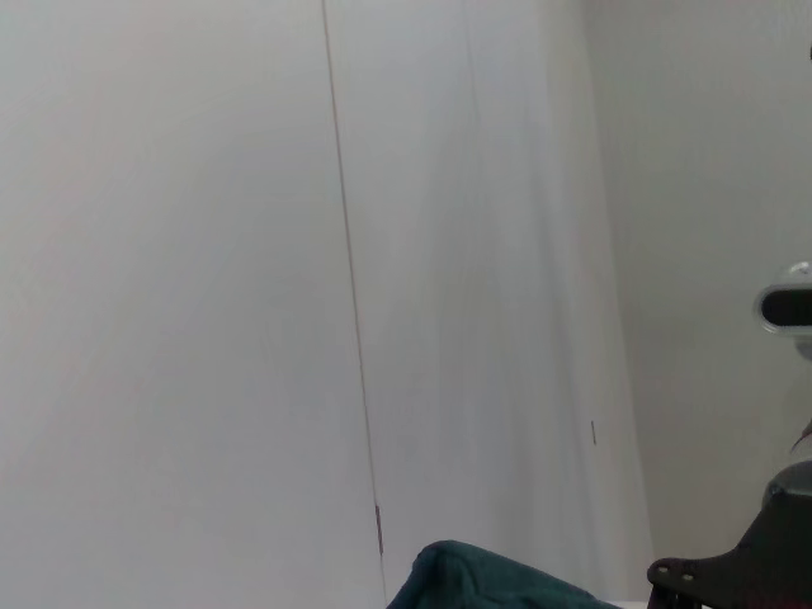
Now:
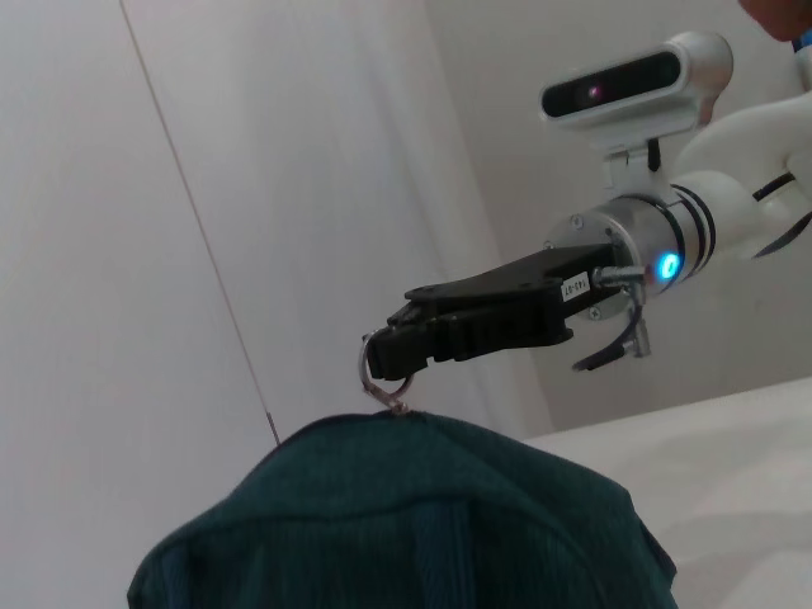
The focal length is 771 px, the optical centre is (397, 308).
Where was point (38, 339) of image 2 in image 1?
[195, 382]
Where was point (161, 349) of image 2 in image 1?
[295, 416]
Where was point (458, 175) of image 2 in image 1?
[603, 311]
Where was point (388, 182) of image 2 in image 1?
[533, 304]
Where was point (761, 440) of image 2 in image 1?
out of view
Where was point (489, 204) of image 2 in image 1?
[629, 346]
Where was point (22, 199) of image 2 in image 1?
[212, 256]
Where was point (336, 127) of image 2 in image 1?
[495, 243]
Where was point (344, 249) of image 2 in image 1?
[479, 359]
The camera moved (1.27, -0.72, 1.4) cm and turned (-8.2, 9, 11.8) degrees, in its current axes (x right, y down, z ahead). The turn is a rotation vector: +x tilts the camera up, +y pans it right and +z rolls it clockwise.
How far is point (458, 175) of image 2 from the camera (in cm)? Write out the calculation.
In image 1: (603, 311)
Lens distortion: small
Without the rotation = (603, 311) rotated by (8.2, -9, -11.8) degrees = (465, 173)
Parallax in x = 465 − 458 = 7 px, too small to triangulate
Depth ≈ 156.4 cm
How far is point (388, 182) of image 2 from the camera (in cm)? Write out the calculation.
In image 1: (533, 304)
Lens distortion: small
Without the rotation = (533, 304) rotated by (8.2, -9, -11.8) degrees = (397, 179)
Parallax in x = 397 − 388 = 9 px, too small to triangulate
Depth ≈ 115.6 cm
